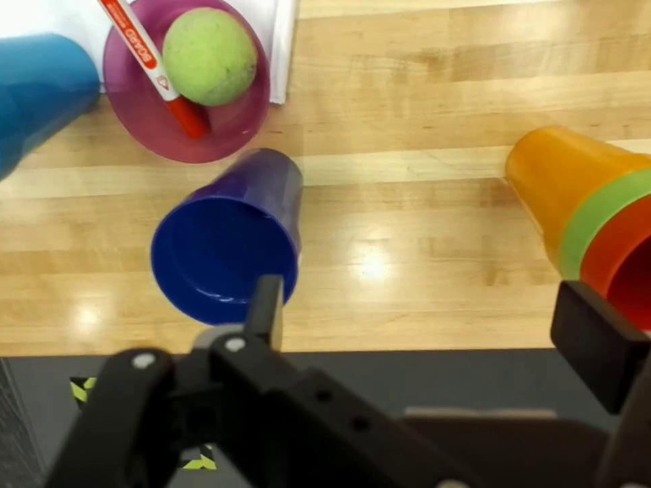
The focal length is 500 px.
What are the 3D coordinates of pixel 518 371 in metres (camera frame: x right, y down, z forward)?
(0.616, 0.409, 1.583)

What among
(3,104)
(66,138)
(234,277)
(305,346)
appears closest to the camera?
(3,104)

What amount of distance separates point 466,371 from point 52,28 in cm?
149.4

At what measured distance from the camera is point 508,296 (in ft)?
1.48

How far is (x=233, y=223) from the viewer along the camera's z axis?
33.4cm

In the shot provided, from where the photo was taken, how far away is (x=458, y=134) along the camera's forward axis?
15.63 inches

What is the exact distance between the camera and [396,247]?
0.44 meters

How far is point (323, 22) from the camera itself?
0.37 metres

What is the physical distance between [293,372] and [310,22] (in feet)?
1.08

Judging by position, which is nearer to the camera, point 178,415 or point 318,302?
point 178,415

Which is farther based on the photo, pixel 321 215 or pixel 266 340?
pixel 321 215

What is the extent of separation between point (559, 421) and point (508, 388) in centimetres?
167.4

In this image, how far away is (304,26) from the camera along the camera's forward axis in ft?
1.23

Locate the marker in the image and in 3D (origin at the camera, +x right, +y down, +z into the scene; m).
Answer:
(141, 47), at (-0.123, -0.132, 0.335)

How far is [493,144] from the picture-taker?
15.68 inches

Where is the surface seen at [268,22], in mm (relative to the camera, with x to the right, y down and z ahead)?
(-42, -166, 372)

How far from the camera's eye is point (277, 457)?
97 mm

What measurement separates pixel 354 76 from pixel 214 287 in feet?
0.64
